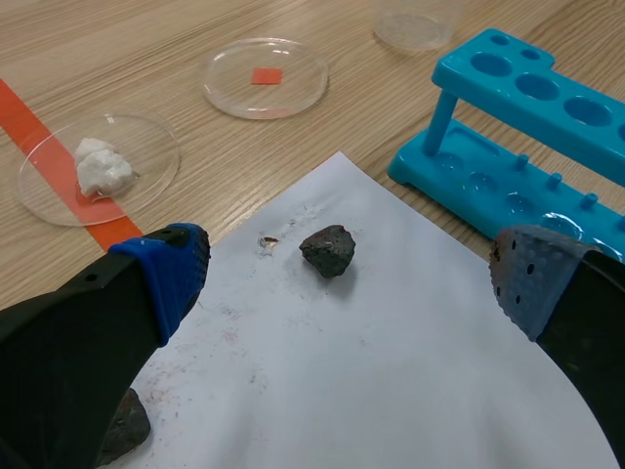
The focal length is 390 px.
[INFO] far object the spot at column 394, row 280 vs the empty petri dish @ column 266, row 76: empty petri dish @ column 266, row 76
[INFO] far object the spot at column 522, row 264 vs the spot at column 479, row 158: spot at column 479, row 158
[INFO] far object the spot at column 363, row 361 vs the spot at column 478, row 142: spot at column 478, row 142
